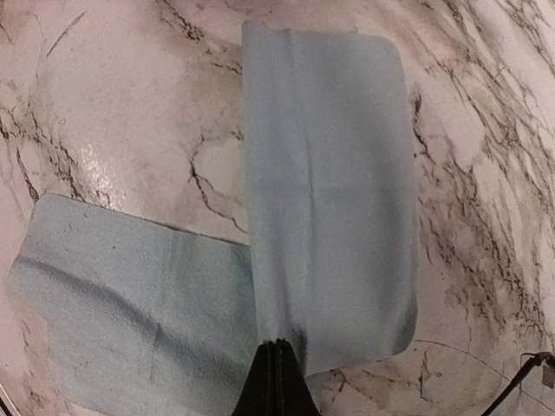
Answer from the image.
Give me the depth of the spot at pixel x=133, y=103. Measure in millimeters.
105mm
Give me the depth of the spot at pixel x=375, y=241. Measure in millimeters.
108mm
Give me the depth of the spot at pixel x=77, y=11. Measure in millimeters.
105mm
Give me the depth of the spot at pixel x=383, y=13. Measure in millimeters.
115mm
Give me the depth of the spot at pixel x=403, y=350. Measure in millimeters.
107mm
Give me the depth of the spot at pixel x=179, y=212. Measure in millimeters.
104mm
